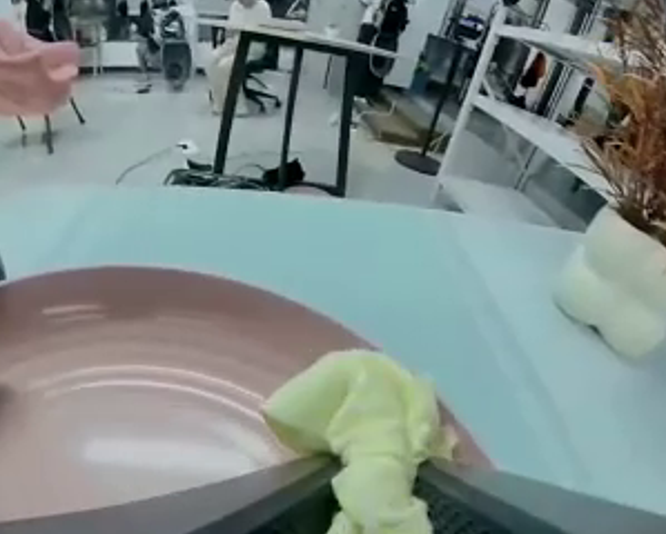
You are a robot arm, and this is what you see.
please estimate depth for the surface at (257, 183)
Answer in metres. Leave out the unit.
1.524

How far away does the surface at (647, 105) sit from the point where this was shot in metres? Leave out the unit.
0.127

What's the camera's distance to the surface at (486, 386) in metres? Leave out the unit.
0.150

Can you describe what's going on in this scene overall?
A dark gripper is holding a crumpled pale yellow-green cloth over a shiny pinkish dish on a light blue-green tabletop. A pale vase with dried brownish foliage stands to the right. Behind the table is a bright room with a pink chair, a tall table with dark legs, white shelves and assorted equipment.

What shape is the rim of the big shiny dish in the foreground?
Round, with a curved edge

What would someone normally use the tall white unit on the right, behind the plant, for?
Storing or displaying things on shelves

